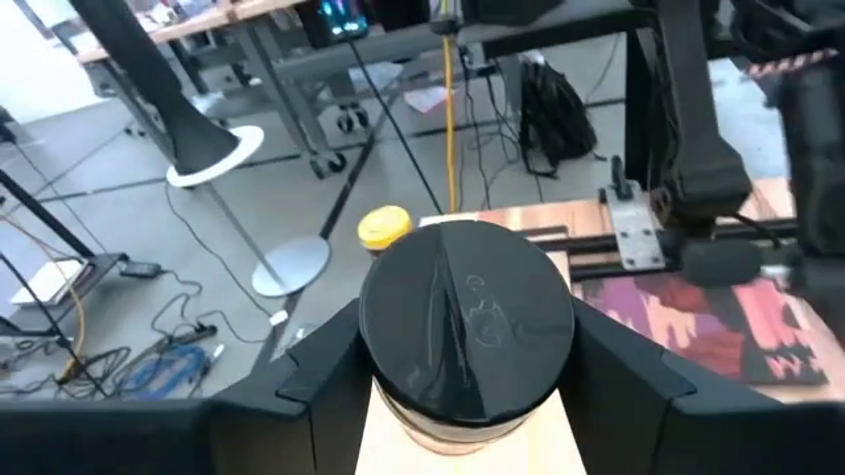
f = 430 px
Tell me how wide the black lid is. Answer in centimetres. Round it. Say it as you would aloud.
Four centimetres
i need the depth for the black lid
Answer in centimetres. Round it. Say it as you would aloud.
Nine centimetres
